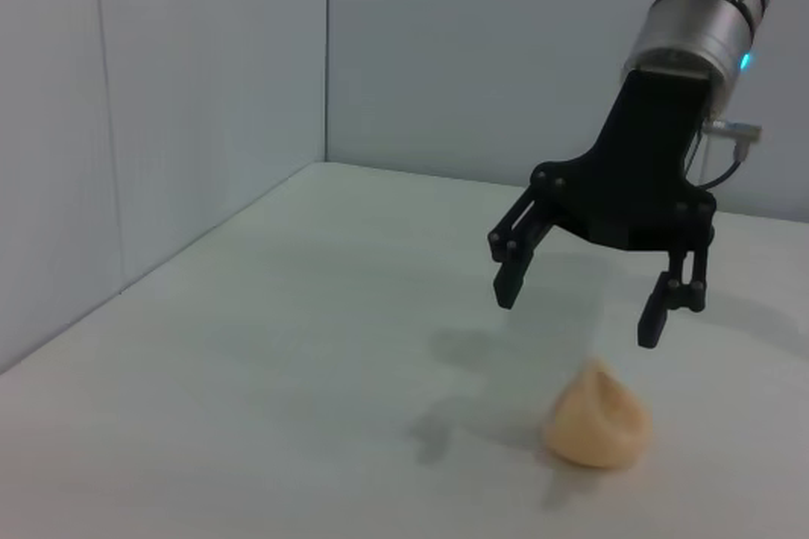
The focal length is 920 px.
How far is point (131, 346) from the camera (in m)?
0.607
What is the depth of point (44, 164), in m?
0.562
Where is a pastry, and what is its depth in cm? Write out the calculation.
Pixel: (597, 418)
Edges: (561, 395), (639, 458)
Apparent size = √((639 - 561)² + (458 - 395)²) = 100 px
Real size ≈ 5.2 cm
Distance from the camera = focal length × real size / apparent size = 920 × 5.2 / 100 = 47.8 cm
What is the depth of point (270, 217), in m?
0.830
